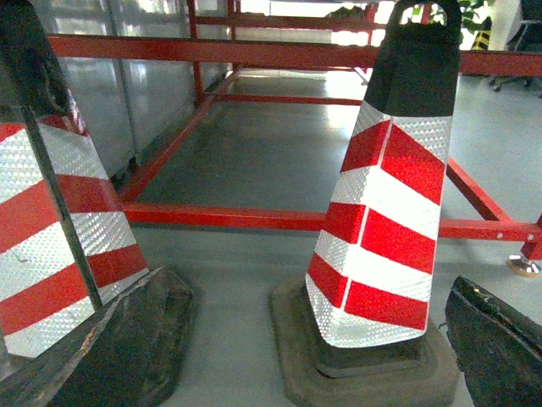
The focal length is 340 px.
Estimate the distance between the camera and the surface at [57, 318]. [millimeters] Number only. -> 530
In the actual world, the surface at [96, 172] is how far from the surface at [436, 185] (millimeters)? Number only. -> 527
Is the distance from the camera to the surface at [124, 19] smaller than the distance from the camera to the surface at [436, 185]? Yes or no? -> no
what's the real distance the surface at [444, 74] to the surface at [75, 131]
[millimeters] Number only. -> 519
How far away does the surface at [75, 131] sit from the point where this was shot (millimeters)? Number only. -> 496
Quick one: depth of the surface at [96, 172] (millimeters)? Number only. -> 540
What's the distance from my viewpoint to the surface at [444, 74] (millimeters)? Number only. -> 449
